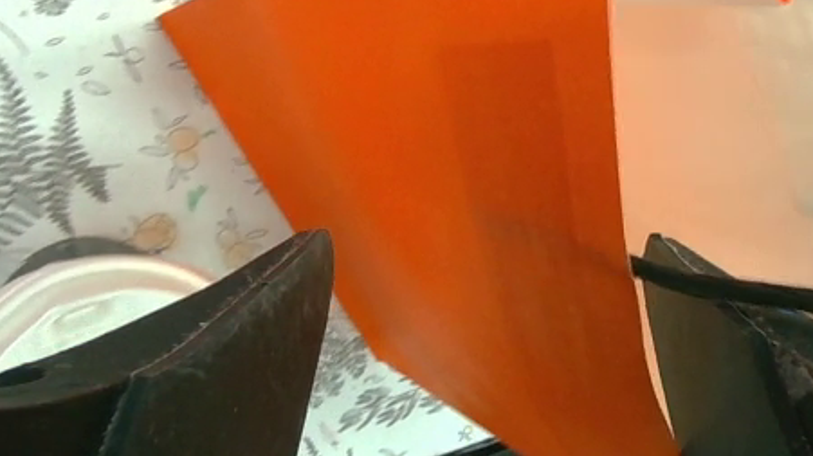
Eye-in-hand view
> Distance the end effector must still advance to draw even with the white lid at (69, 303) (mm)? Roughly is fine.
13
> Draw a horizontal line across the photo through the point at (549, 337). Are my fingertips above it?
yes
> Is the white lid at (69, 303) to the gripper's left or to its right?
left
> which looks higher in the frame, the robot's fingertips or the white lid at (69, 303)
the robot's fingertips
